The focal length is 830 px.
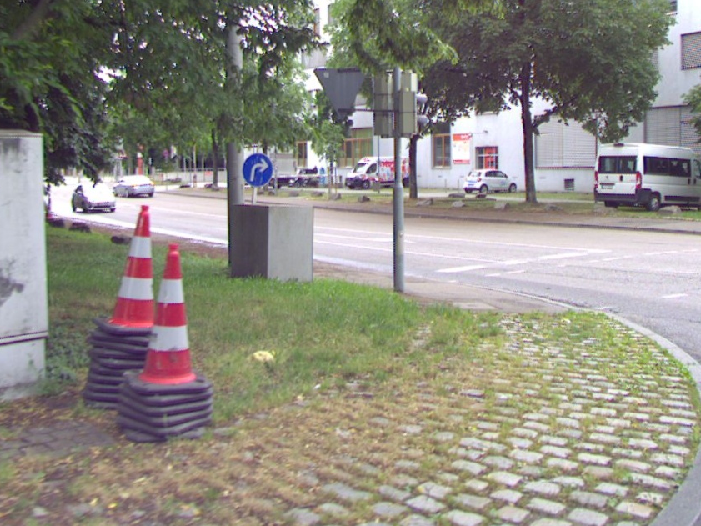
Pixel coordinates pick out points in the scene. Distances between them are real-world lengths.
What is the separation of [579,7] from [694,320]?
83.2 feet

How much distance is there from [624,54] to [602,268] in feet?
59.6

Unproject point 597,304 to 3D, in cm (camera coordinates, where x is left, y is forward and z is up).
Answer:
(-305, 1052, -48)

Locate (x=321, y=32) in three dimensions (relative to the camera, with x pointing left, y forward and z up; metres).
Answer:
(0.30, 8.39, 2.29)

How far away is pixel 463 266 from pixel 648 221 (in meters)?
11.9

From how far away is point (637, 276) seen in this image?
1421 centimetres

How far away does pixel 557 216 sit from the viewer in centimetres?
2920

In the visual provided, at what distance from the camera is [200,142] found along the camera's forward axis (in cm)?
973

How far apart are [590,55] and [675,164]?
5213 millimetres

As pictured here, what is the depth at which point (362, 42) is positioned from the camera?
9.90 meters

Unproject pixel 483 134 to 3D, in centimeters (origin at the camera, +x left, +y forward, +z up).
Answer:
(-956, 5925, 891)

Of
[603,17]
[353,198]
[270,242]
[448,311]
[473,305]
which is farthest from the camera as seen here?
[353,198]

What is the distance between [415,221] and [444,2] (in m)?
21.2

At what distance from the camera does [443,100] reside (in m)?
38.5

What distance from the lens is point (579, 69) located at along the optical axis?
109ft

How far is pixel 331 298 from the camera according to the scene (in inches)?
397

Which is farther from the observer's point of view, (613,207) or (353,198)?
(353,198)

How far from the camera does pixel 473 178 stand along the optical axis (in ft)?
177

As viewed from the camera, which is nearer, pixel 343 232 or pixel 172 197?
pixel 343 232

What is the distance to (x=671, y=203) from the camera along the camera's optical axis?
2835 centimetres

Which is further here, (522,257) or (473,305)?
(522,257)

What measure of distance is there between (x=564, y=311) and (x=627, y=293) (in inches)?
107

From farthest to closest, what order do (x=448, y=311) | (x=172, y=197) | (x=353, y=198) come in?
1. (x=172, y=197)
2. (x=353, y=198)
3. (x=448, y=311)
